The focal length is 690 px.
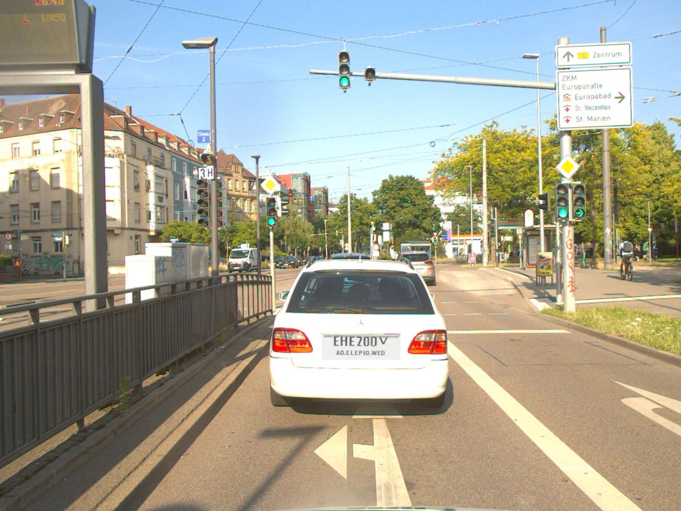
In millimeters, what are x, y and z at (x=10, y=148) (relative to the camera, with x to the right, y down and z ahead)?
(-35885, -11094, 76016)

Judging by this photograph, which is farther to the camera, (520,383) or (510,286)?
(510,286)

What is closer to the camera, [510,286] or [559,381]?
[559,381]

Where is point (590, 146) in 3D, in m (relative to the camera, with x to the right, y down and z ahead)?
(18.04, -7.53, 49.03)

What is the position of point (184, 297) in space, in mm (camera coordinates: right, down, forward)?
(-1875, 482, 8364)

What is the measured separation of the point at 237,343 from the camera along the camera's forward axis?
10.9 metres

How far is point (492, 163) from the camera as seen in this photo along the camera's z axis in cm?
6416

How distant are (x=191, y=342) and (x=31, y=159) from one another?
240 feet

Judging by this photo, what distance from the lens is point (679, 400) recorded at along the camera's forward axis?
7.31 metres

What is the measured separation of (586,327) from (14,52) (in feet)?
37.2

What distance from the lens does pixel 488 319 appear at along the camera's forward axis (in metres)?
16.4

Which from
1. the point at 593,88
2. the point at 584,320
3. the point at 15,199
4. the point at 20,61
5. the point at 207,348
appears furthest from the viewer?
the point at 15,199

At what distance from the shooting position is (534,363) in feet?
32.2

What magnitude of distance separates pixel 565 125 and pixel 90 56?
12679 mm

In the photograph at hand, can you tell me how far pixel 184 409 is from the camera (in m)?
6.41

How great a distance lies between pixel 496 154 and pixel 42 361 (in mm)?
63931

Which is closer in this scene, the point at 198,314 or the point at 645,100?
the point at 198,314

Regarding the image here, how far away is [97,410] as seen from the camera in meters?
5.32

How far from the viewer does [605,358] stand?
402 inches

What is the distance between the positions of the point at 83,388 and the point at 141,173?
76.3 meters

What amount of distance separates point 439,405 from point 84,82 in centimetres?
405

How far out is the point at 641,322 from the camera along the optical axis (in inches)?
528

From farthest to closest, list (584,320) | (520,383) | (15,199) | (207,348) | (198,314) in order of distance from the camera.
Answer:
(15,199), (584,320), (207,348), (198,314), (520,383)
